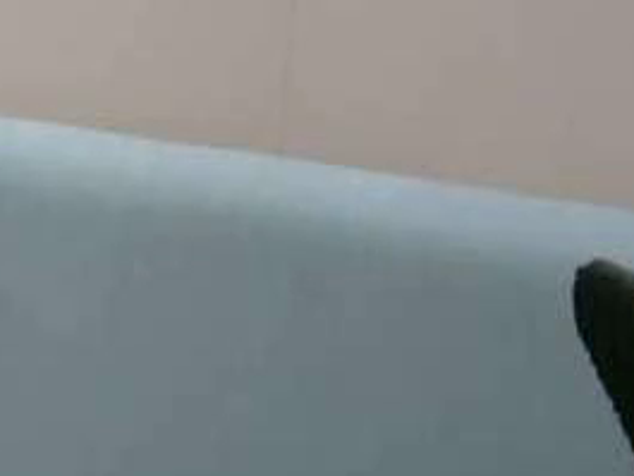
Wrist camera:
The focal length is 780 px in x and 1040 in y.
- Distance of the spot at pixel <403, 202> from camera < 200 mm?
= No.
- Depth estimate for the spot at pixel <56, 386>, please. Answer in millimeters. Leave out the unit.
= 388
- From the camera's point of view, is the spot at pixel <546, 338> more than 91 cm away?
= No.
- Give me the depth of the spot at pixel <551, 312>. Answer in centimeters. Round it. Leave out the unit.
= 41
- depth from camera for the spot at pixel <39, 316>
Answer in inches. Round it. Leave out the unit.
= 15
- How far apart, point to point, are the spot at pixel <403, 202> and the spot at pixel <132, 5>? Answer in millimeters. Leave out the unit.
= 197
